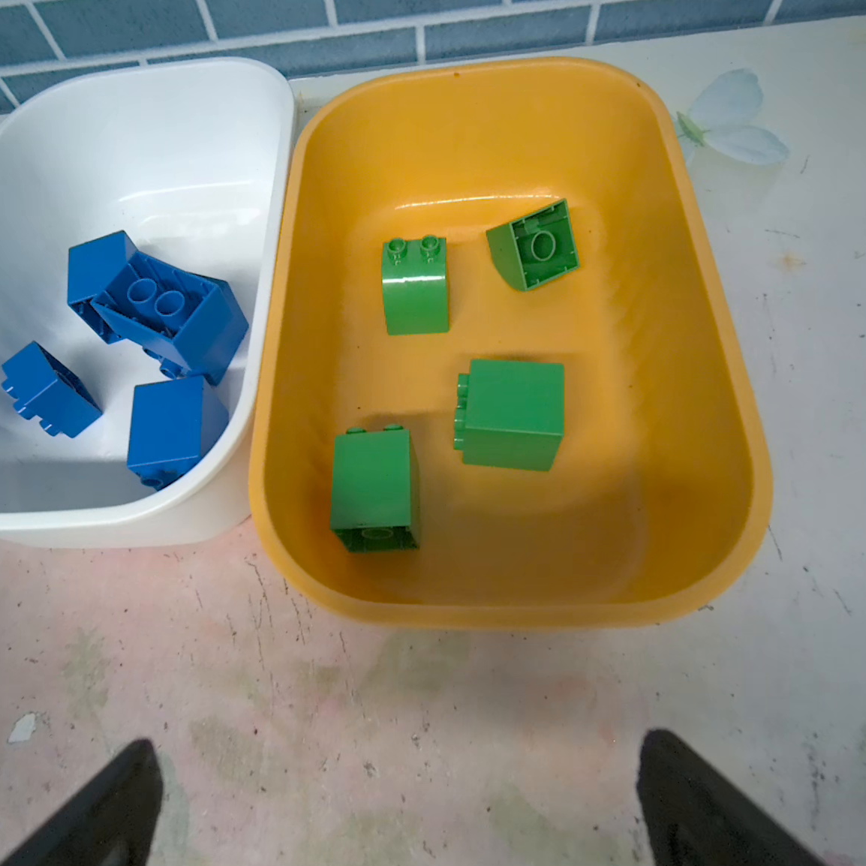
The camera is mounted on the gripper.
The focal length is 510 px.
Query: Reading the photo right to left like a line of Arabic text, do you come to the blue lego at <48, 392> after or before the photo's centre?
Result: after
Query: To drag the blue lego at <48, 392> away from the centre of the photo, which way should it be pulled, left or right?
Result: left
